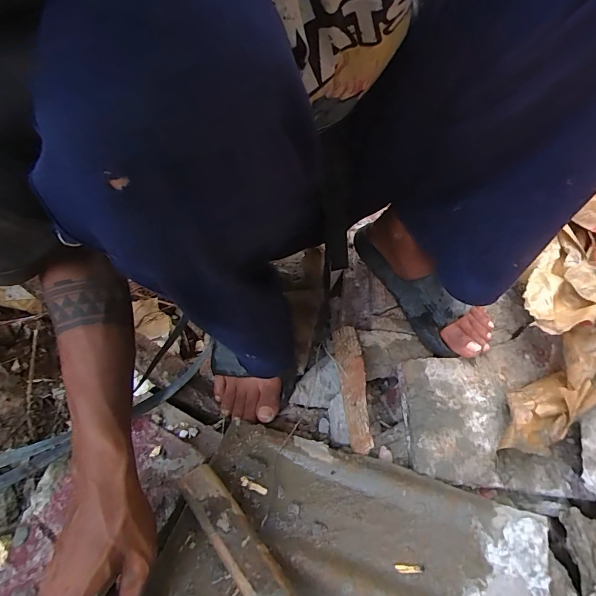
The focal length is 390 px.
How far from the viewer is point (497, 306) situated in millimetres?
609

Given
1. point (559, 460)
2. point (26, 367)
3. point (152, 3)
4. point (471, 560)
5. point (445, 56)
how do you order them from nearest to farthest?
point (152, 3), point (445, 56), point (471, 560), point (559, 460), point (26, 367)

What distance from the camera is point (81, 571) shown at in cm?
29.7

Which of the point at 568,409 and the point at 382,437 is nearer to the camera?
the point at 568,409

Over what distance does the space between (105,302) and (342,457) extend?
30.0cm

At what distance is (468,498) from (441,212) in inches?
11.44

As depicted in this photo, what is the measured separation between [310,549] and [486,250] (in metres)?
0.34

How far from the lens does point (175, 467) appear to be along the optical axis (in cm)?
45.3

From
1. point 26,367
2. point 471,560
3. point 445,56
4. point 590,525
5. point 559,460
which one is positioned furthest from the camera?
point 26,367

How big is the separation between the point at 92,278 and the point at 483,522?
0.44 m

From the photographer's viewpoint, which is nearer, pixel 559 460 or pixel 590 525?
pixel 590 525

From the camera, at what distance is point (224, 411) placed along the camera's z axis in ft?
1.68

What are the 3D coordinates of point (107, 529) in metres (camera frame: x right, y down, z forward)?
(-0.151, 0.184, 0.309)

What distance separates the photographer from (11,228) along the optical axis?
318 millimetres

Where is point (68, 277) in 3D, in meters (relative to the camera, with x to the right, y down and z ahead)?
(-0.224, -0.020, 0.379)

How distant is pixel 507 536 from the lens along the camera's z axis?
13.95 inches

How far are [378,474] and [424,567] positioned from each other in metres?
0.09

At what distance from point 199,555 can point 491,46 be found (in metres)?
0.49

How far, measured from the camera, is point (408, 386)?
1.596 ft

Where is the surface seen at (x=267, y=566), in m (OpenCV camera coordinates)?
(-0.027, 0.236, 0.342)

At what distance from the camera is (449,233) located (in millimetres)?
423

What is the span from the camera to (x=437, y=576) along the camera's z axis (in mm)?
348

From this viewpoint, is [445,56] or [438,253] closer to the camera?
[445,56]
